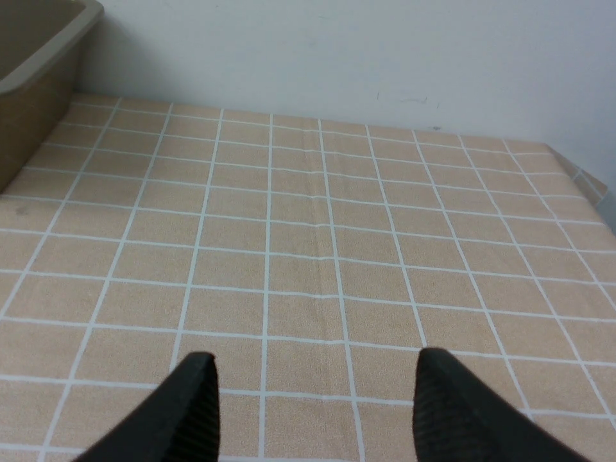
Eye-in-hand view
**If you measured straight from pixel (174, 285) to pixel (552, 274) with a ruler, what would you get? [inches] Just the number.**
10.6

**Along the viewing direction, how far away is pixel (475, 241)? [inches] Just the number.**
17.8

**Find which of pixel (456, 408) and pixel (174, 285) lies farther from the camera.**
pixel (174, 285)

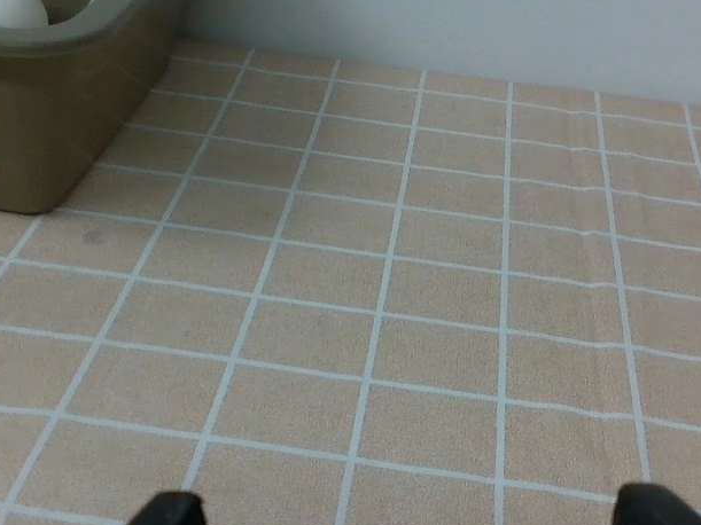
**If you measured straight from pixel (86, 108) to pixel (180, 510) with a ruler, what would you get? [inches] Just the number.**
13.6

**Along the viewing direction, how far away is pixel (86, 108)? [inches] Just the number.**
16.9

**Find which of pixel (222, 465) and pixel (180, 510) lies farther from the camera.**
pixel (222, 465)

